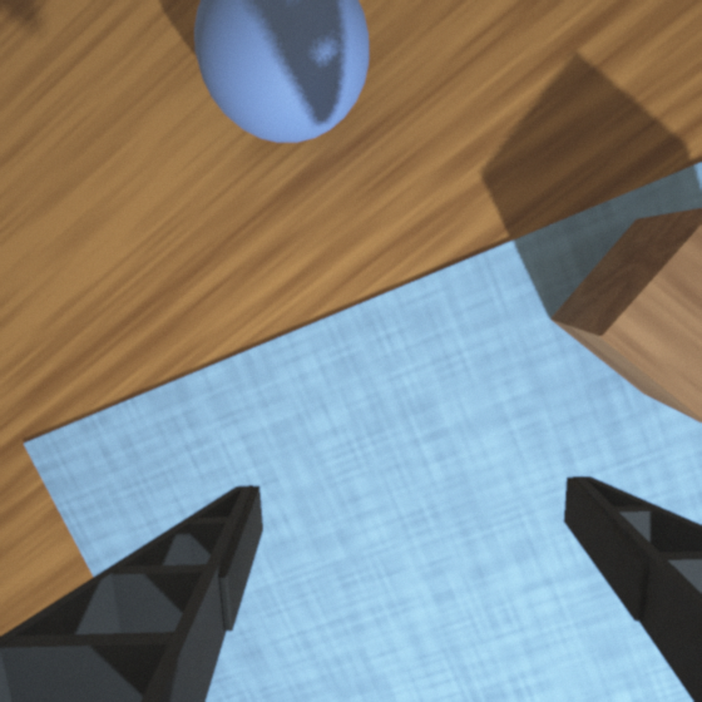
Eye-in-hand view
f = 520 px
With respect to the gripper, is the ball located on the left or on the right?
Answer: My answer: left.
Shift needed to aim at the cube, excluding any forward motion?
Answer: 0.077 m to the right and 0.030 m up should do it.
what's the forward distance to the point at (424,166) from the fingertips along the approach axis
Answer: Around 0.118 m to go.
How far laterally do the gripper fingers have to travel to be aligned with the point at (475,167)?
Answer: From here, 0.035 m to the right.
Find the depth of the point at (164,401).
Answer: About 0.224 m.
